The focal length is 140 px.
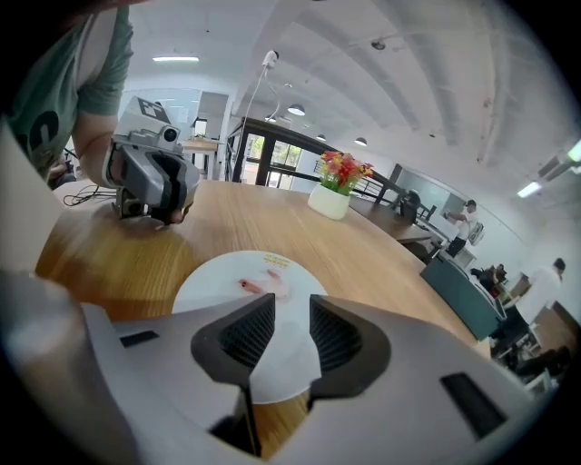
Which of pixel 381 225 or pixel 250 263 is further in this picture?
pixel 381 225

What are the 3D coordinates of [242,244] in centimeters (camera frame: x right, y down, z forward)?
(-7.4, 2.3, 20.0)

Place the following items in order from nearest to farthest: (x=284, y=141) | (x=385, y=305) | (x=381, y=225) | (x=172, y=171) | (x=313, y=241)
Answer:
1. (x=172, y=171)
2. (x=385, y=305)
3. (x=313, y=241)
4. (x=381, y=225)
5. (x=284, y=141)

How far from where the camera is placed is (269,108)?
4.983m

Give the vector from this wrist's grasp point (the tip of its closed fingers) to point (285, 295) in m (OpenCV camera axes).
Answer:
(0.000, 0.020, 0.036)

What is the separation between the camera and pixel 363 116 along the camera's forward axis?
14.351ft

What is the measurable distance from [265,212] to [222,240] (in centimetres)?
13.5

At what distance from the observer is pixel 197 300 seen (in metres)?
0.106

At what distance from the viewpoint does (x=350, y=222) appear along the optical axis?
43.2cm

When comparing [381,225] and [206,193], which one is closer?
[206,193]

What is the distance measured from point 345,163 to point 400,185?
25.297 feet

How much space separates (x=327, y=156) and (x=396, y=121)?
655.1 cm

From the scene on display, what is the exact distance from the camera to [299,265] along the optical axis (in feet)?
0.606

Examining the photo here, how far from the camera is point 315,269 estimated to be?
200 millimetres

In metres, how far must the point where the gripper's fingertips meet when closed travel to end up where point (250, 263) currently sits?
0.072

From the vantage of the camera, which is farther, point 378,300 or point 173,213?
point 378,300

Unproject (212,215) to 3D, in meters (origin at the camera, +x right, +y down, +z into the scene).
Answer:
(-0.149, -0.026, 0.238)

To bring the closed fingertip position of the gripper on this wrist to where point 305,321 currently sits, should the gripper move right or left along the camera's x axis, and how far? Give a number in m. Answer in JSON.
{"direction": "right", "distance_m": 0.021}

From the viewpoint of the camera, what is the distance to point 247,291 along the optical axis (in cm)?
13.4

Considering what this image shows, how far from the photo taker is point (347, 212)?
0.512 meters

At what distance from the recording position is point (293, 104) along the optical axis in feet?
10.473

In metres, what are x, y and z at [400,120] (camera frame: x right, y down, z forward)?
(4.107, -4.111, 3.471)

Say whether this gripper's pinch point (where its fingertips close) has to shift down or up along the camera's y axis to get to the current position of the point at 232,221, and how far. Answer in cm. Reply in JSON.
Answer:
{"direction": "up", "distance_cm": 6.9}

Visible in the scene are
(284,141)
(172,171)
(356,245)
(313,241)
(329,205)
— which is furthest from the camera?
(284,141)

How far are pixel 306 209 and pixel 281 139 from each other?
54.1 cm

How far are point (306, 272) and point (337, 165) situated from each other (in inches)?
10.49

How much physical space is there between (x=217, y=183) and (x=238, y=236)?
287 millimetres
